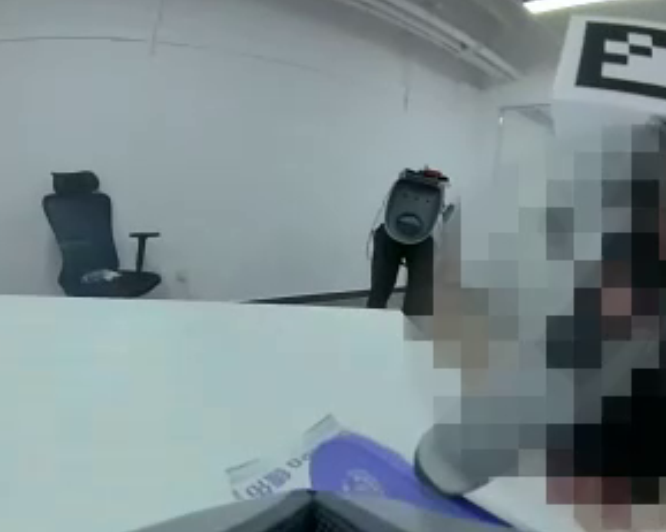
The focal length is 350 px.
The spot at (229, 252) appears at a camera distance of 2.74 meters.
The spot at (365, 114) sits 3.22 meters from the camera.
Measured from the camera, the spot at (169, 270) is 2.49 meters away.
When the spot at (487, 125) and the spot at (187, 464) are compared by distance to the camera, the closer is the spot at (187, 464).
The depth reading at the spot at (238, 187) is 2.69 meters.
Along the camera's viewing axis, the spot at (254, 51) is 2.54 meters out.
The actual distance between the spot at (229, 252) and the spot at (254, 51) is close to 1.61 meters.
